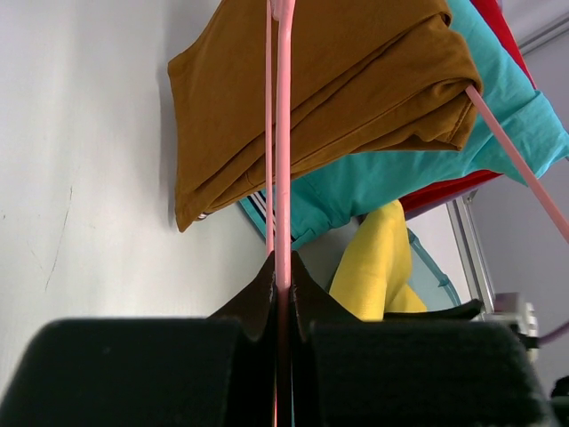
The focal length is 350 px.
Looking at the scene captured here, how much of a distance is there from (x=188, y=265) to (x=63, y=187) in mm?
146

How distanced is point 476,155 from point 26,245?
399 millimetres

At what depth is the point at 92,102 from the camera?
374 mm

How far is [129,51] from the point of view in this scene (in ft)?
1.375

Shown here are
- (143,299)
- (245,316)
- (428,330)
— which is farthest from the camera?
(143,299)

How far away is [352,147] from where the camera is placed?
0.247 m

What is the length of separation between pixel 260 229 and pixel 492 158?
27.4 centimetres

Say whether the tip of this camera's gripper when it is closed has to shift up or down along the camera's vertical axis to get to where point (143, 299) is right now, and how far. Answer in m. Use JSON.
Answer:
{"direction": "down", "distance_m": 0.067}

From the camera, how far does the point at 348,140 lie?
0.243 meters

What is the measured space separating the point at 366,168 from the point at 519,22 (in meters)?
0.699

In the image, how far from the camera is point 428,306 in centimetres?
58.2

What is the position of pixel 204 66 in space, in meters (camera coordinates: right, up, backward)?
(-0.088, 0.157, -0.363)

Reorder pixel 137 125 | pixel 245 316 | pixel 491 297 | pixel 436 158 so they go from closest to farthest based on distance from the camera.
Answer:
pixel 245 316
pixel 436 158
pixel 137 125
pixel 491 297

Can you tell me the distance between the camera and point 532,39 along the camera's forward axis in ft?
2.632

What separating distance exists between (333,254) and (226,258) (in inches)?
7.37

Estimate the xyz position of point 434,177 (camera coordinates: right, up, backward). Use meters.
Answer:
(0.138, 0.037, -0.326)

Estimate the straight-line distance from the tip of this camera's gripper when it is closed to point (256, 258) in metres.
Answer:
0.307

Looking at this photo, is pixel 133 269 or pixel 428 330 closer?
pixel 428 330

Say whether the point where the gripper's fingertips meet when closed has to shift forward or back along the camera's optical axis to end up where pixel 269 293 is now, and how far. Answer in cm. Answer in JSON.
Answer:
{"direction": "back", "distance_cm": 5.4}

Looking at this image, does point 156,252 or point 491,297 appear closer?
point 156,252

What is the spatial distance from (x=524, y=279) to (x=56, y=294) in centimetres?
88.4

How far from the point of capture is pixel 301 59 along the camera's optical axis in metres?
0.260

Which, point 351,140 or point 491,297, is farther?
point 491,297

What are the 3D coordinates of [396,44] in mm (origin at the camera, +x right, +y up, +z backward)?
(67, 106, -212)

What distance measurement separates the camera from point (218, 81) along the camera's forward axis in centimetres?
33.8

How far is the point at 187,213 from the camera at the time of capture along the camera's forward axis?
0.367 metres

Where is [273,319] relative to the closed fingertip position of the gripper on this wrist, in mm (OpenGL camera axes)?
(-1, -5, 72)
